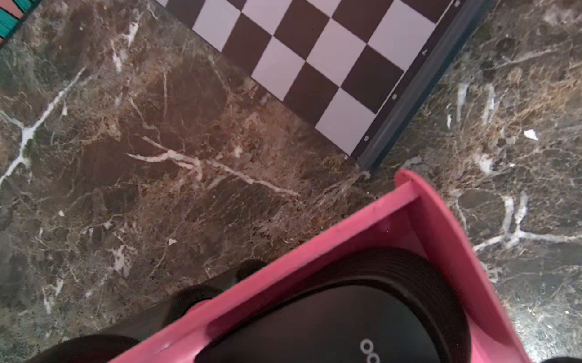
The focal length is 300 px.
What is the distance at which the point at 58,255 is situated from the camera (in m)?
0.341

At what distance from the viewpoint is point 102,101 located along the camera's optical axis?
1.032 feet

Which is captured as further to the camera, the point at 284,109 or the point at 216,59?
the point at 216,59

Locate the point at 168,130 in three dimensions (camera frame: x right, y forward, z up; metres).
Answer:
(-0.104, 0.285, 0.040)

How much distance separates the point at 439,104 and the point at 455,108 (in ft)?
0.033

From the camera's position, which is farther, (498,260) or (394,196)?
(498,260)

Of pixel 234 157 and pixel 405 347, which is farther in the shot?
pixel 234 157

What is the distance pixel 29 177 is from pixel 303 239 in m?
0.307

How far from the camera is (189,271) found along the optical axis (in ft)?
0.911

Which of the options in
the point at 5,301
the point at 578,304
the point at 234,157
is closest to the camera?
the point at 578,304

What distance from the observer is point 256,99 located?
252 mm

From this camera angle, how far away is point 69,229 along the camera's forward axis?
1.097ft

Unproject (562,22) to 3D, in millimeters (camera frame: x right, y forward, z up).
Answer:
(164, 170, 90)

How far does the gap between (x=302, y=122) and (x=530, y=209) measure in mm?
166

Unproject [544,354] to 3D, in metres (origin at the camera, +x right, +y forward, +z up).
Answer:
(0.166, 0.169, -0.105)

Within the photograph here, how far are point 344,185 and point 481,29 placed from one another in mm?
130

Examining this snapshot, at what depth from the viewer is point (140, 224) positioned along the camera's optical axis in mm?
299

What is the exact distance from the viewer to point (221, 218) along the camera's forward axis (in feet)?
0.868

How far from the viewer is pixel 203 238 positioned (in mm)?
272

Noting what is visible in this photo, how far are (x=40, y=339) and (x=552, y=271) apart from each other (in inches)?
19.19

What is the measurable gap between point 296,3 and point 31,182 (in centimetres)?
32.9

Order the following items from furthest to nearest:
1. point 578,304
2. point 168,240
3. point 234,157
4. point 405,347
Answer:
point 168,240 > point 234,157 > point 578,304 > point 405,347

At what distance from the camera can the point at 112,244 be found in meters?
0.313
